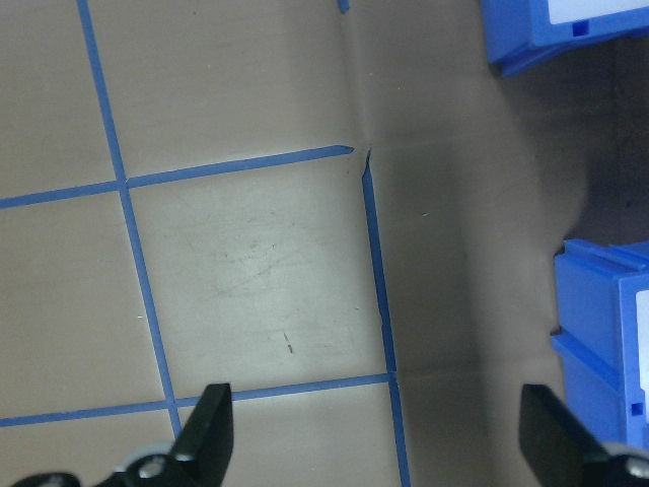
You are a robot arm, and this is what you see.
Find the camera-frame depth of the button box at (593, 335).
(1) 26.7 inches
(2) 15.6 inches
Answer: 2
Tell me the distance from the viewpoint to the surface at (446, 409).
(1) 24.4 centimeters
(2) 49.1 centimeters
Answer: 2
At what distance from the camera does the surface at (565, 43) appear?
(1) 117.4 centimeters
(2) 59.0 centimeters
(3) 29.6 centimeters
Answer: 3
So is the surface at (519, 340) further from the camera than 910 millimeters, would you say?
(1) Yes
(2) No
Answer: 2
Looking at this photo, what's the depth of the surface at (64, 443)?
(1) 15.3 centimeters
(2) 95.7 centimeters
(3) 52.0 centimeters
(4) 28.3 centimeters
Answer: 3
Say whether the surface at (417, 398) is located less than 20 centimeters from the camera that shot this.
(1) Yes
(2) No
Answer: 2
